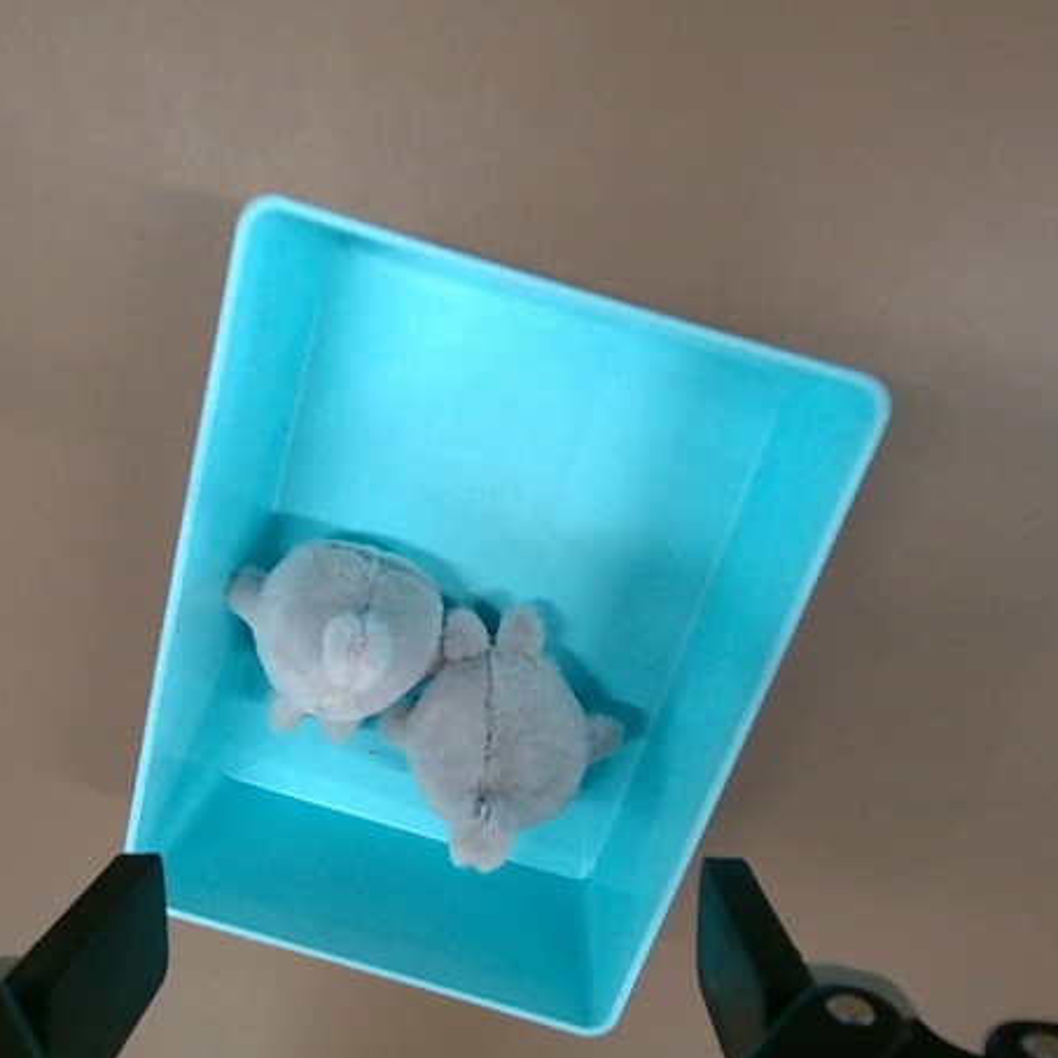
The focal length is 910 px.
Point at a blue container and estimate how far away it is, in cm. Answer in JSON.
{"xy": [645, 475], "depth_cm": 43.8}
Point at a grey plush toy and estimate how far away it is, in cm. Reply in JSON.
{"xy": [498, 739], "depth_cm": 42.5}
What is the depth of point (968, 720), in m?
0.469
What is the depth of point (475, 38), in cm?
37.9
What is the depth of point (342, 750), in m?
0.503
